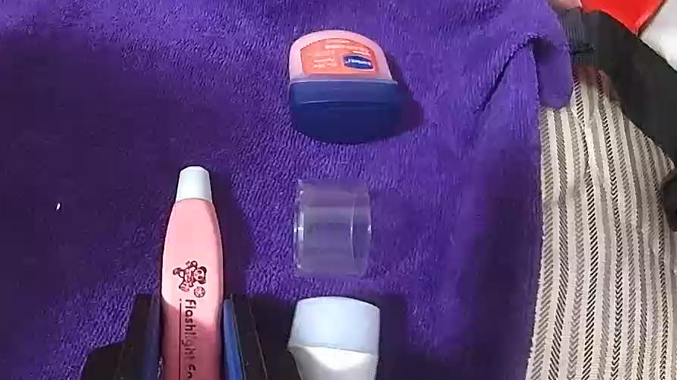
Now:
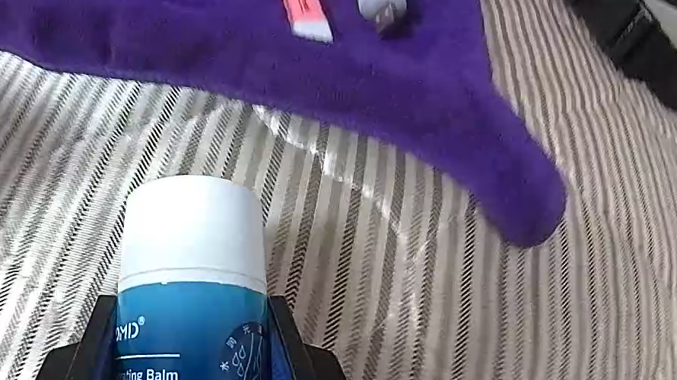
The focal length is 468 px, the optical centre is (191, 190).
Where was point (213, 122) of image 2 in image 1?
out of view
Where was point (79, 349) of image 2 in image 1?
on the gripper
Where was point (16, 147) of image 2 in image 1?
out of view
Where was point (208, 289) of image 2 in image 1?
out of view
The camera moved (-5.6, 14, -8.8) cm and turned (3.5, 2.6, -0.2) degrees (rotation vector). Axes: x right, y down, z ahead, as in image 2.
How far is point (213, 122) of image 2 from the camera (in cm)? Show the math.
Same point in image 1: out of view, so can't triangulate
Depth ≈ 18.4 cm
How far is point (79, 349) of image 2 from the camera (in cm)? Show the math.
Same point in image 1: it moves with the camera, so can't triangulate
Depth ≈ 9.2 cm
